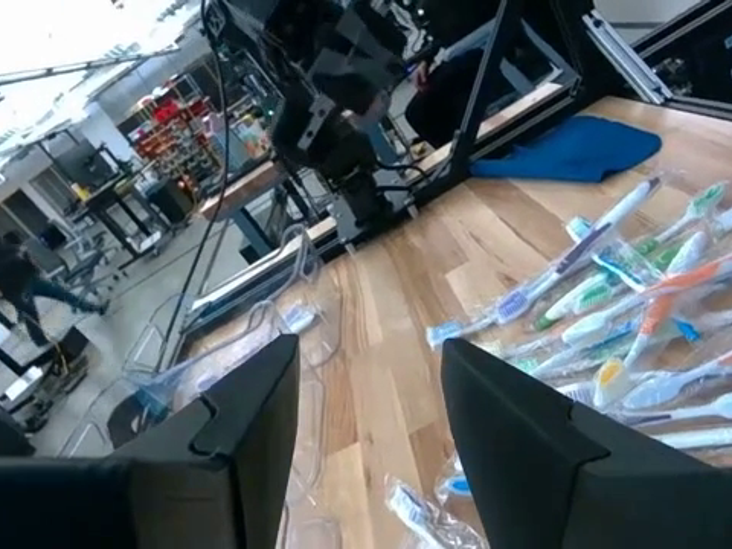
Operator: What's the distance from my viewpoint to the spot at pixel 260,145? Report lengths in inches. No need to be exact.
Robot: The spot at pixel 260,145 has a depth from the camera of 79 inches.
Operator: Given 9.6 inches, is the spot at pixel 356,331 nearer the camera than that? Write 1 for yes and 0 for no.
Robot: 0
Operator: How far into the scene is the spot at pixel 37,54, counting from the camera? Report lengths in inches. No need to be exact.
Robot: The range from the camera to the spot at pixel 37,54 is 180 inches.
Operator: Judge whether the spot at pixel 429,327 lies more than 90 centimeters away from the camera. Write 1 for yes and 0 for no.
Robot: 0
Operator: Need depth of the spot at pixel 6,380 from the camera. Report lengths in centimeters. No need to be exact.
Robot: The spot at pixel 6,380 sits 367 centimeters from the camera.
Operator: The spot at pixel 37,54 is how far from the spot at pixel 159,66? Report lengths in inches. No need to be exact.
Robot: From the spot at pixel 159,66 to the spot at pixel 37,54 it is 45 inches.
